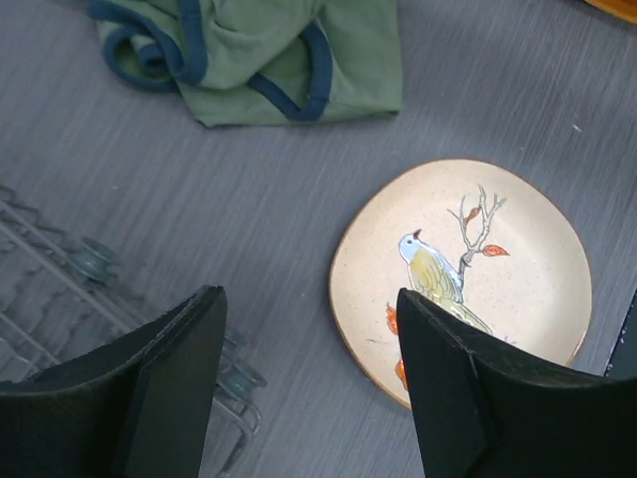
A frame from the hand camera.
How far would I have to move to get from the dish rack @ <41, 291> to the olive-green cloth garment @ <266, 45> in a straight line?
27.2 centimeters
How far would I have to move to get from the surface at <595, 61> to the cream floral plate @ <463, 276> in a straight line?
23.7 centimeters
How far would I have to move to get from the surface at <244, 250> to the surface at <27, 293> in a straight line?
18.3 centimeters
How far would I have to move to get from the surface at <566, 339> to the surface at <577, 383> in a straight line?
30.6 centimeters
How far would I have to move to get from the surface at <357, 417> to the surface at <449, 150> in a straight line?
23.7 centimeters
